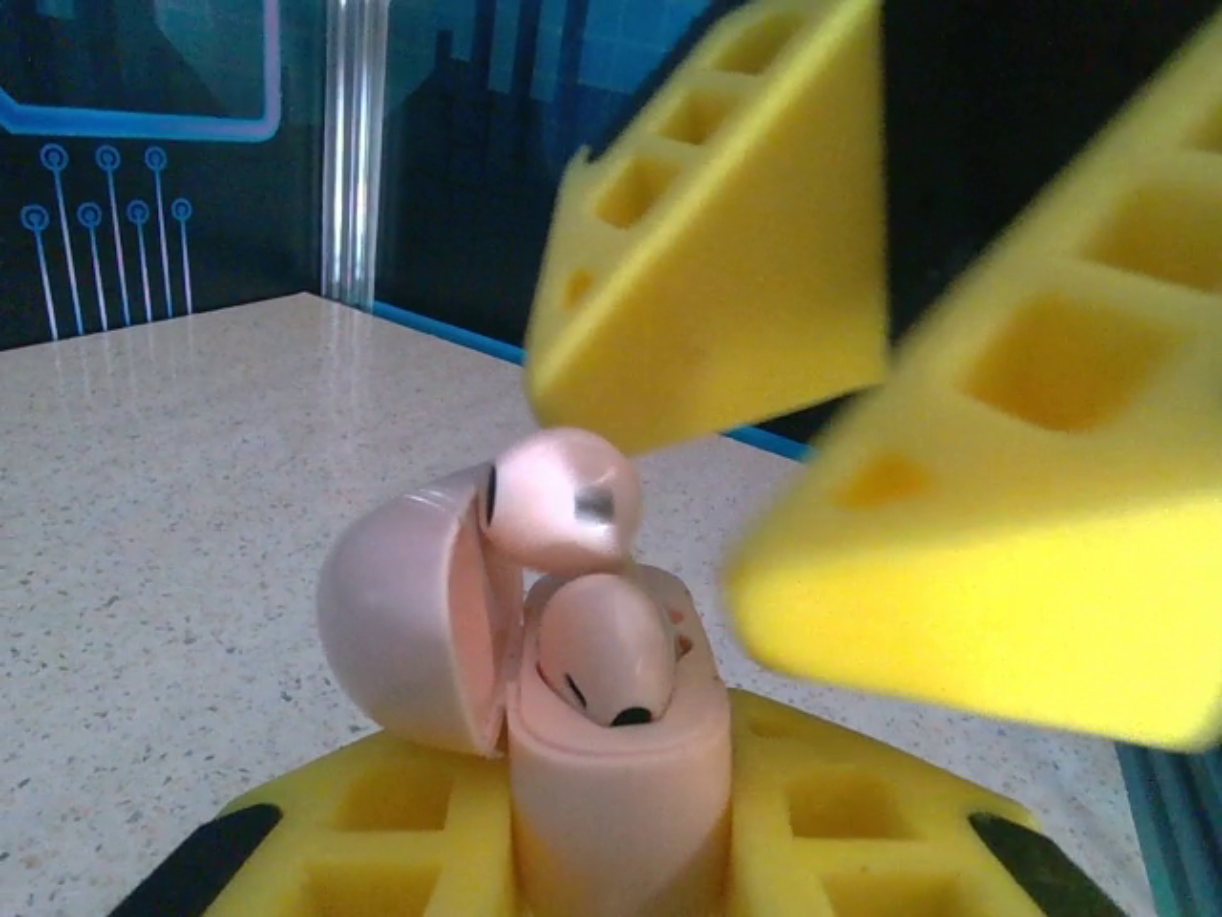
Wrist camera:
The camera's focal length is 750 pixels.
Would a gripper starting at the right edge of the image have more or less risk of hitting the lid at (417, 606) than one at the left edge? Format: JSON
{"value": "less"}
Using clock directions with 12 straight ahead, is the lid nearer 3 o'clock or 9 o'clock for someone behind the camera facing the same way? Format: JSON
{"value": "9 o'clock"}
